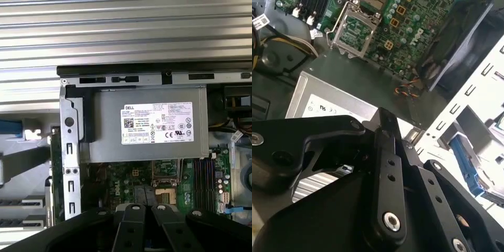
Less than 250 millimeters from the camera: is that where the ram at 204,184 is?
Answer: No
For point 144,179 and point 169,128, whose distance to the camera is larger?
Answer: Point 144,179
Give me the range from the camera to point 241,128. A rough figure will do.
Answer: 331 millimeters
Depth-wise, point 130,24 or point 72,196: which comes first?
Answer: Point 72,196
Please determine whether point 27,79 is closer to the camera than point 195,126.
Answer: No
